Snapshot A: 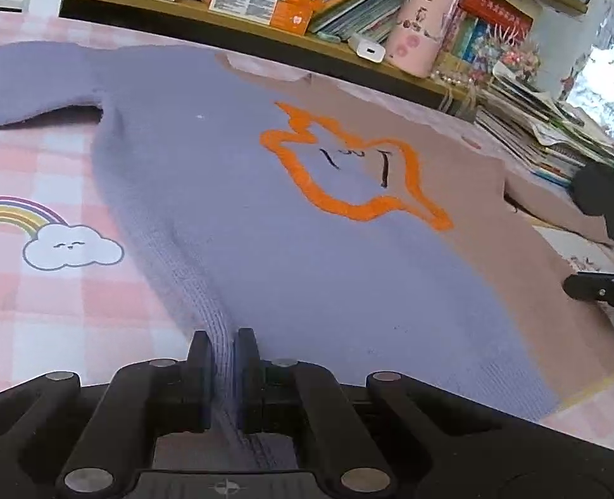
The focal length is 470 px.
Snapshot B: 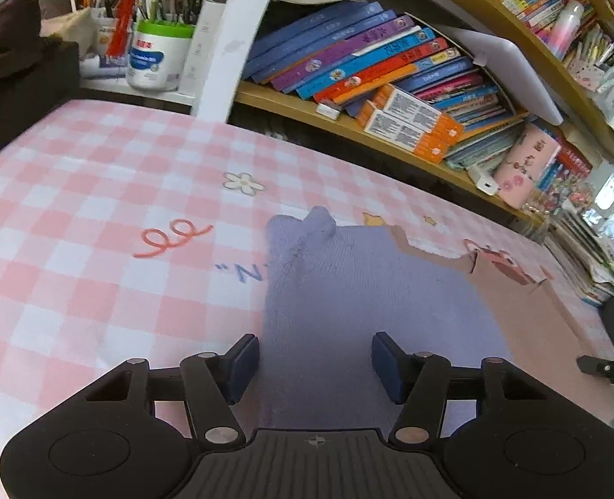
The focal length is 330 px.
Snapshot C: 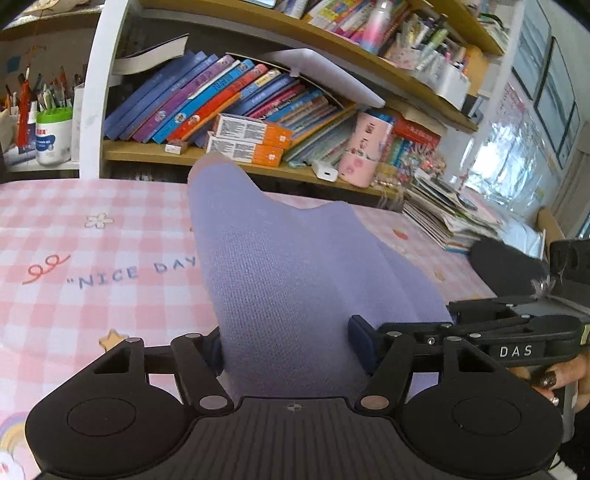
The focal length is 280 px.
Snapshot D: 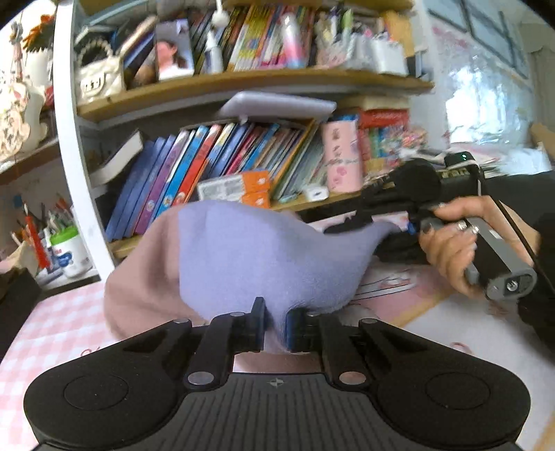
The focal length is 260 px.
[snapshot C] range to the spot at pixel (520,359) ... 4.3 inches
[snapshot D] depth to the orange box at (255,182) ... 20.8 inches
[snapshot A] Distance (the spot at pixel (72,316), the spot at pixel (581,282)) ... 13.4 inches
